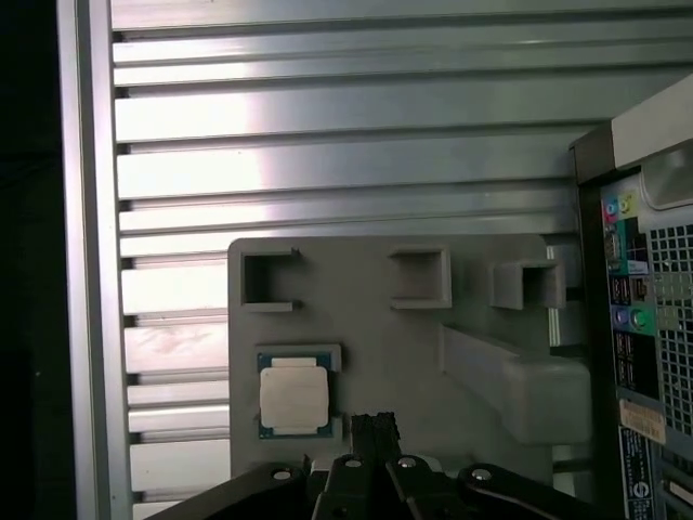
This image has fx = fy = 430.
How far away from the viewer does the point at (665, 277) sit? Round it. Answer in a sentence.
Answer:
The point at (665, 277) is at a depth of 23 centimeters.
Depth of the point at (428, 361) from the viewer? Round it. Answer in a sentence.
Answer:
The camera depth at the point at (428, 361) is 29 centimeters.
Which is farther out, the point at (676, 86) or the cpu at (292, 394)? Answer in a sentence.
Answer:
Of the pair the point at (676, 86) and the cpu at (292, 394), the one farther out is the cpu at (292, 394).
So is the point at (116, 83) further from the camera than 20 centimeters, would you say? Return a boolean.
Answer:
true
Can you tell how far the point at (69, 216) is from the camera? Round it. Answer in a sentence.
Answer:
Relative to the camera, the point at (69, 216) sits at a depth of 29 centimeters.
